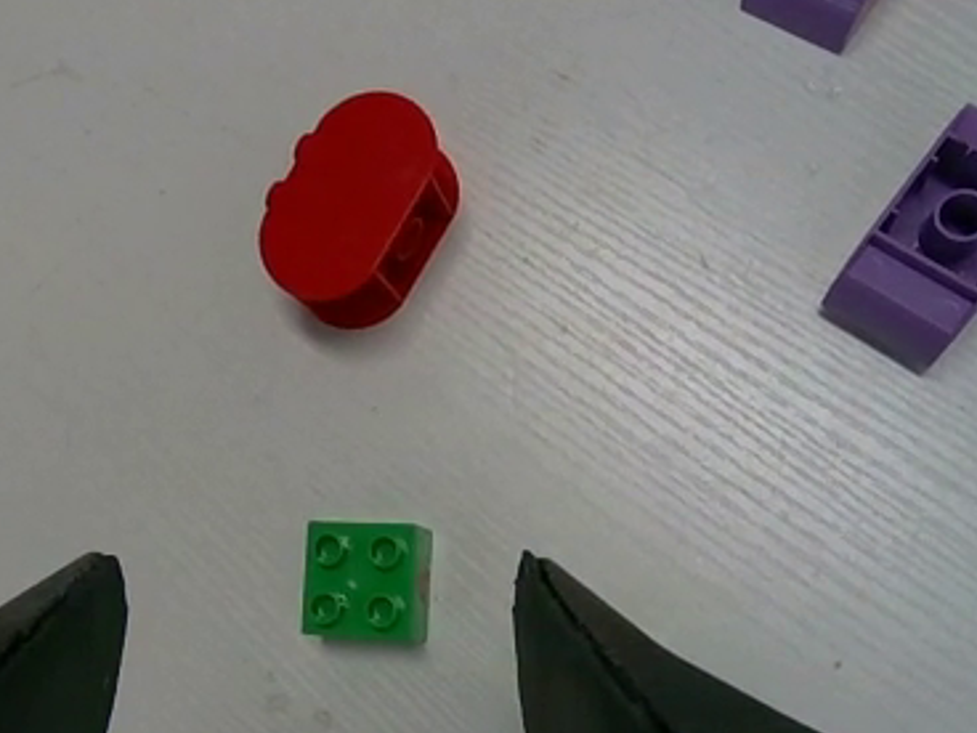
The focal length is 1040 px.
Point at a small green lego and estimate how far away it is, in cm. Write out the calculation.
Position in the image: (370, 569)
Edge pixels: (306, 579), (428, 585)
Span in the image = √((428 - 306)² + (585 - 579)²) = 122 px
True span ≈ 3.4 cm
Depth = focal length × true span / span in the image = 1040 × 3.4 / 122 = 29.0 cm
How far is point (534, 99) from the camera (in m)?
0.311
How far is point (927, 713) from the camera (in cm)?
25.7
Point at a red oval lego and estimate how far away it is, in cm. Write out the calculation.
Position in the image: (365, 203)
Edge pixels: (303, 302), (420, 109)
Span in the image = √((420 - 303)² + (302 - 109)²) = 226 px
True span ≈ 6.2 cm
Depth = focal length × true span / span in the image = 1040 × 6.2 / 226 = 28.5 cm
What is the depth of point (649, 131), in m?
0.299
